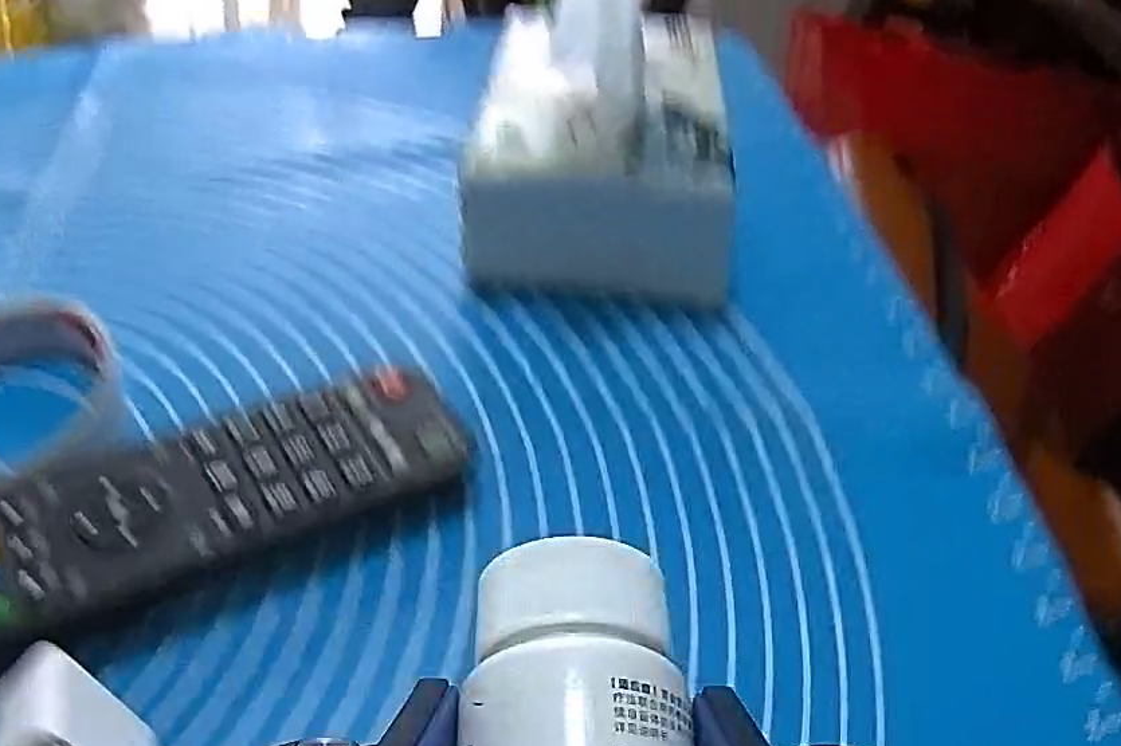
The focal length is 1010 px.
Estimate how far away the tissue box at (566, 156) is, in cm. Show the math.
Real size: about 8.6 cm
Opposite edges: (465, 151), (732, 165)
Size in the image = sqrt((732 - 465)^2 + (165 - 151)^2) = 267 px
Depth = focal length * real size / size in the image = 1010 * 8.6 / 267 = 32.5 cm
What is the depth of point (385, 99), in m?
0.429
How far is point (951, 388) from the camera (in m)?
0.327
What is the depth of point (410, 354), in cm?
31.2
